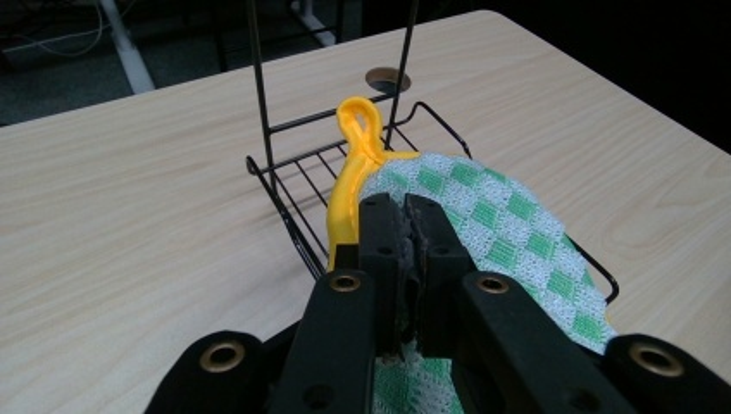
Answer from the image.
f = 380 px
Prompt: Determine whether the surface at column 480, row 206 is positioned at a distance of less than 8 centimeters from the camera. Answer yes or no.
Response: No.

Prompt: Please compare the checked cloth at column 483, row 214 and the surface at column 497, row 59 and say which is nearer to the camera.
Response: checked cloth at column 483, row 214

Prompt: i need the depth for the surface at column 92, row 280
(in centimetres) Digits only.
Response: 23.5

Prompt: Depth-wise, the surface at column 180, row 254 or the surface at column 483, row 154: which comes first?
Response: surface at column 180, row 254

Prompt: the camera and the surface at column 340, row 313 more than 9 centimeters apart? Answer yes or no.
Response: No.

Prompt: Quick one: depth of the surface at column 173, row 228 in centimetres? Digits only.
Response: 26.4

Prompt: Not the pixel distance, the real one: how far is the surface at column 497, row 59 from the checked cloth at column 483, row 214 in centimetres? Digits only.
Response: 38.1

